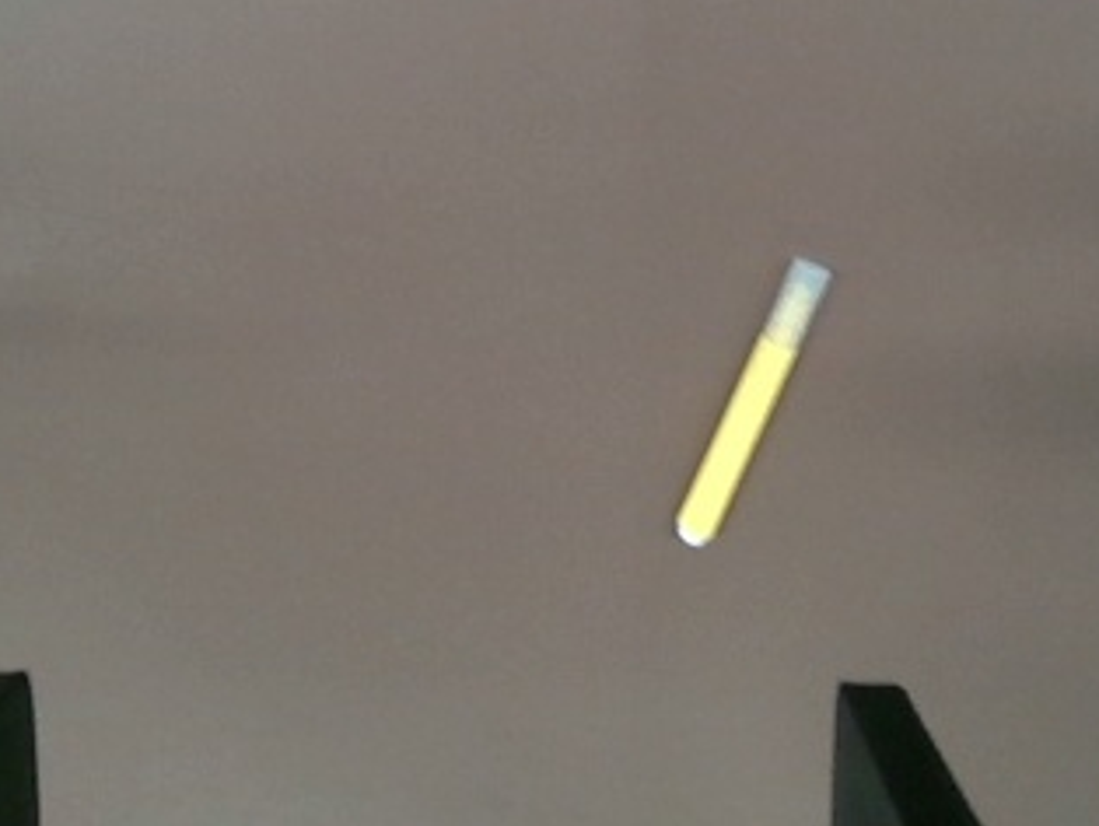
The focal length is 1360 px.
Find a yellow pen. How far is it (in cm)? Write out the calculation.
Location: (803, 285)
Edges: (689, 544), (815, 263)
Size in pixels = √((815 - 689)² + (544 - 263)²) = 308 px
Real size ≈ 13.4 cm
Distance = focal length · real size / size in pixels = 1360 · 13.4 / 308 = 59.2 cm
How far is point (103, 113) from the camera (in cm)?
57.4
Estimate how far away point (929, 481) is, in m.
0.562
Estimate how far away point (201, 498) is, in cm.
61.3
